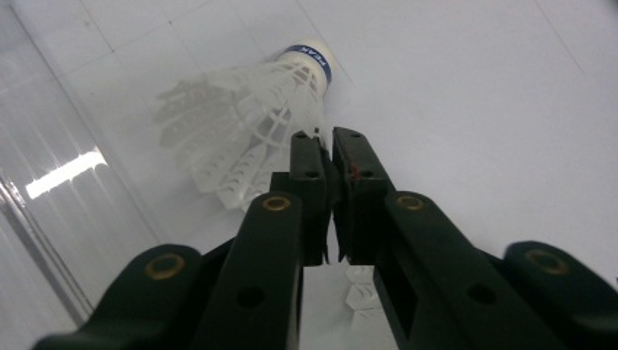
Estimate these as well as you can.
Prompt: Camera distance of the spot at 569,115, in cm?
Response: 17.7 centimetres

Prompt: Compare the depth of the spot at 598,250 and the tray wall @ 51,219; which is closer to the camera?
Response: The tray wall @ 51,219

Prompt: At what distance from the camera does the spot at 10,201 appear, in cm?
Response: 13.8 centimetres

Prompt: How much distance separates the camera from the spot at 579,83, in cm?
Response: 17.9 centimetres

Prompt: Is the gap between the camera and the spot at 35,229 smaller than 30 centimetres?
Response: Yes

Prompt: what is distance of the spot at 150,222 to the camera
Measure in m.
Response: 0.145 metres

